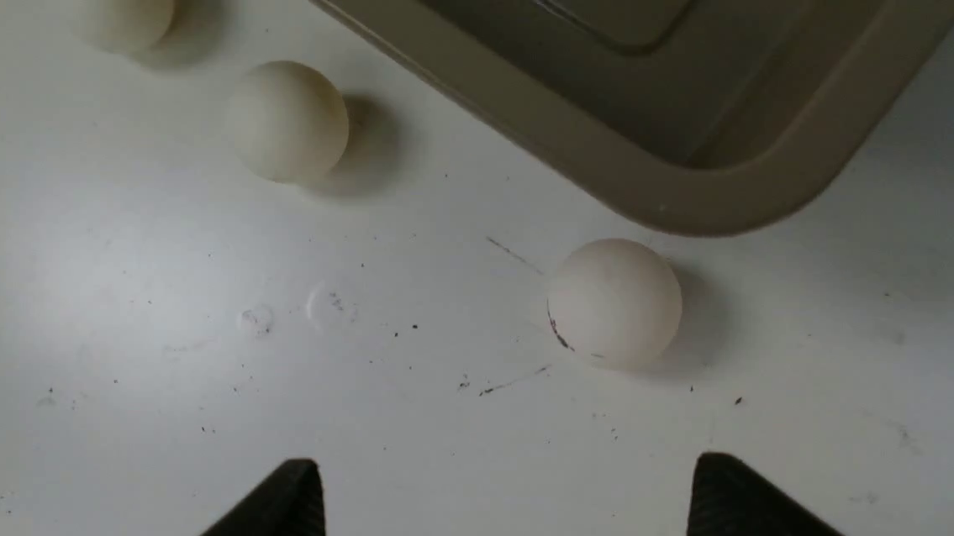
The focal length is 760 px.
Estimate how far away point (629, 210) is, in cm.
16.6
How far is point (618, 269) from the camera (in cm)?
21.7
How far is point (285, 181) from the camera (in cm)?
25.4
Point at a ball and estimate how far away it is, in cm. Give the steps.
Pixel: (285, 116)
Endpoints: (225, 122), (348, 122)
Apparent size = 348 - 225 = 123 px
Real size ~ 3.9 cm
Depth = focal length * real size / apparent size = 760 * 3.9 / 123 = 24.1 cm
